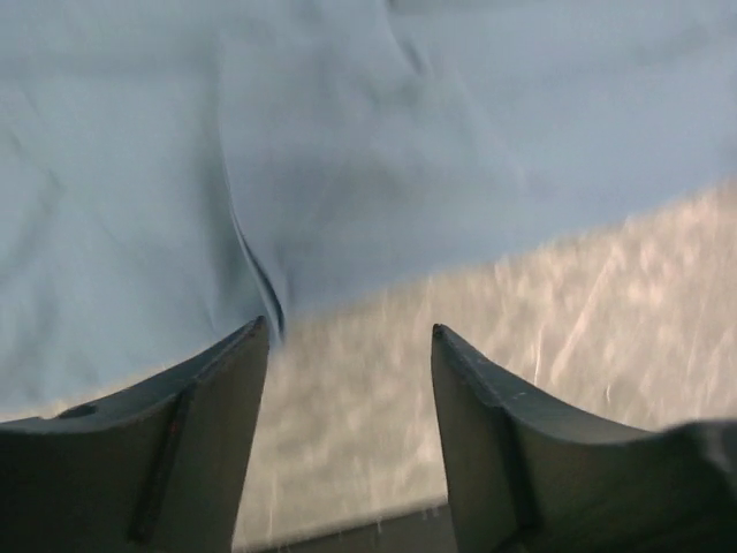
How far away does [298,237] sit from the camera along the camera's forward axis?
0.880ft

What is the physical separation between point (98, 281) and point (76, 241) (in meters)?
0.023

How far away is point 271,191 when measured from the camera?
25.5 cm

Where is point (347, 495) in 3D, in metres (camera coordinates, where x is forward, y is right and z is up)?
(0.341, -0.015, -0.165)

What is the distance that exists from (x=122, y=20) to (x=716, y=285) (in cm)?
53.2

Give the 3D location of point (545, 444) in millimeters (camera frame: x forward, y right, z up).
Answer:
(55, 22, -20)

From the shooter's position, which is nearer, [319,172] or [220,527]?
[220,527]

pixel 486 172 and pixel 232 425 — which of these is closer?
pixel 232 425

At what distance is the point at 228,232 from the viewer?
252 mm

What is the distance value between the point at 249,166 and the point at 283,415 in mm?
162

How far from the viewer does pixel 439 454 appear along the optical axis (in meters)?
0.364

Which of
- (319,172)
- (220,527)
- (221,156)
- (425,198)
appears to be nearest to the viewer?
(220,527)

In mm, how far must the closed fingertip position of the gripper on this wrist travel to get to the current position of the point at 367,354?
165

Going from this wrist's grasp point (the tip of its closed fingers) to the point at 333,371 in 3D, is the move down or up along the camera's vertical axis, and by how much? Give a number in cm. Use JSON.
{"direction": "down", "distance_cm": 4.4}

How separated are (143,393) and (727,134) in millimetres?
483

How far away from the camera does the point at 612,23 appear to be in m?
0.306

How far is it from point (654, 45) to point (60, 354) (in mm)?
437

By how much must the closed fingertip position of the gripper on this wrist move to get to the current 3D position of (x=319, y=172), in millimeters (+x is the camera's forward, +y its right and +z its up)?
(112, -22, 80)

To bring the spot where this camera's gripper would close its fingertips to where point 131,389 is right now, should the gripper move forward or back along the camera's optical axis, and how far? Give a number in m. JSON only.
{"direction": "back", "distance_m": 0.061}

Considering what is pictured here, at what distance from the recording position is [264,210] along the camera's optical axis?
0.256m

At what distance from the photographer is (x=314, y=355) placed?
0.970 feet

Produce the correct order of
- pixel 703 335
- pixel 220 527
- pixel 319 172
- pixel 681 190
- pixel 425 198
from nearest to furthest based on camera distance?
pixel 220 527 → pixel 319 172 → pixel 425 198 → pixel 681 190 → pixel 703 335

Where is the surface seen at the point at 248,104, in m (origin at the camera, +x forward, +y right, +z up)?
(0.237, -0.063, 0.093)

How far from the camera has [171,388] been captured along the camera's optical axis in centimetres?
8.8

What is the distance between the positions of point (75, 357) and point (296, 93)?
0.610 feet

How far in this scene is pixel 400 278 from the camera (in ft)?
0.991

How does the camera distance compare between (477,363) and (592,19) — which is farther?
(592,19)
